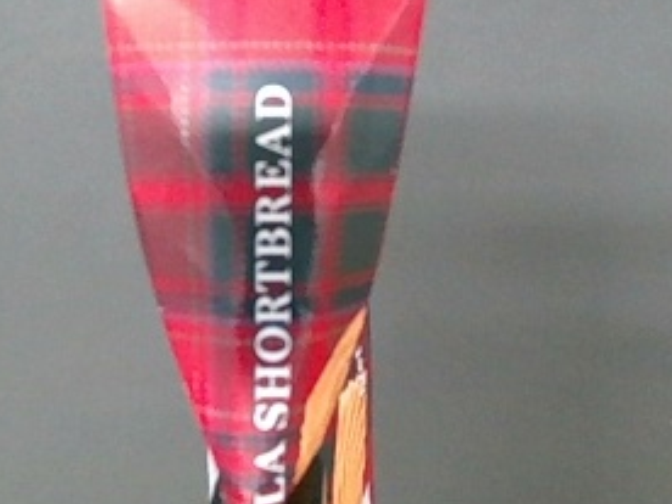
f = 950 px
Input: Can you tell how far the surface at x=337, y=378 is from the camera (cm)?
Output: Approx. 12.5 cm
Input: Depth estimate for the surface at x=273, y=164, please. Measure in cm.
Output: Approx. 11.1 cm
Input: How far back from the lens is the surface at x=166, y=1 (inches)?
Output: Approx. 4.3 in
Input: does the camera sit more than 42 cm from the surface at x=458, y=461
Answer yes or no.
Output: Yes
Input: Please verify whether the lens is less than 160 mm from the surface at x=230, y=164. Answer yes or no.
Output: Yes
